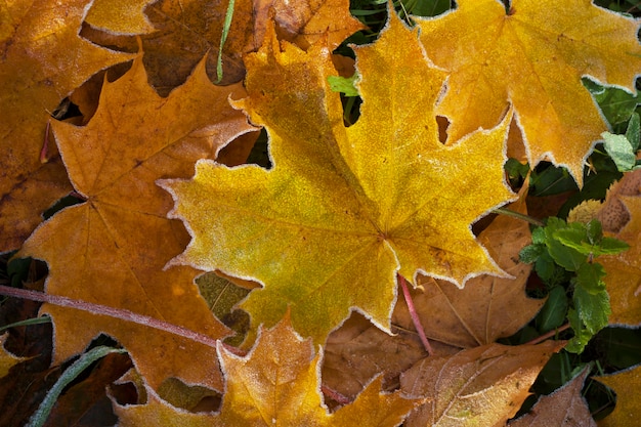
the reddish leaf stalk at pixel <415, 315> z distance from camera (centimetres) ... 39.3
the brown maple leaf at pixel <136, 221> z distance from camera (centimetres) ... 38.5
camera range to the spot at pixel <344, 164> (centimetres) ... 36.9
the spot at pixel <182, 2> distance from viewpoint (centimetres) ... 39.6
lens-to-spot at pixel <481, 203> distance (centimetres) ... 36.5
